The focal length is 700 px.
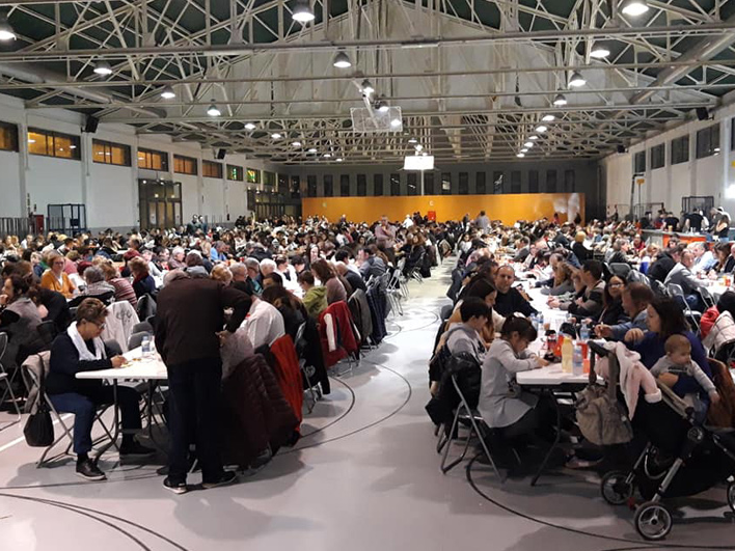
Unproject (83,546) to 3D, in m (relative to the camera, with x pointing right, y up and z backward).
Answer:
(-1.49, -1.42, -3.69)

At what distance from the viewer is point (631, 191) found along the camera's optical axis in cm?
3163

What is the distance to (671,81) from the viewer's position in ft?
59.9

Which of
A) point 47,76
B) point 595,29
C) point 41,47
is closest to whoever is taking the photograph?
point 595,29

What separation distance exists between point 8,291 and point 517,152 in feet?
107

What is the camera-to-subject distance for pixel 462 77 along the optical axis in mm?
25348

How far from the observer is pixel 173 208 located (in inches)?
1064

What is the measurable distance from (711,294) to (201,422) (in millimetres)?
6393

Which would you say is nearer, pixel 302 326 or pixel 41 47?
pixel 302 326

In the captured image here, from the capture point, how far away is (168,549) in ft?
11.9

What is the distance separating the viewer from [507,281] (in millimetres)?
6682

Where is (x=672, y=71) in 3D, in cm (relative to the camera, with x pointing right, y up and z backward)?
(790, 531, -1812)

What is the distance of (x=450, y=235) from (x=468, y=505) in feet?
72.0

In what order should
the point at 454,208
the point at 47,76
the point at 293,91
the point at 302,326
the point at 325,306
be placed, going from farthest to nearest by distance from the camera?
the point at 454,208 > the point at 293,91 > the point at 47,76 > the point at 325,306 > the point at 302,326

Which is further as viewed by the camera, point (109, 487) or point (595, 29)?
point (595, 29)

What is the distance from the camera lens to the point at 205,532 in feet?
12.5

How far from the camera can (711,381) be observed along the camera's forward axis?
3976 mm

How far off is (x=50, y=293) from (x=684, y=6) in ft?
46.7

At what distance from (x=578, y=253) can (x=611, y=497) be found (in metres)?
8.60

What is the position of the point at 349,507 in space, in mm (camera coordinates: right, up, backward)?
(-106, -1355, -4099)

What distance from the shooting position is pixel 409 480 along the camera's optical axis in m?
4.48

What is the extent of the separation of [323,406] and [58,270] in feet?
14.0

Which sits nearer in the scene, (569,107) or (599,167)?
(569,107)
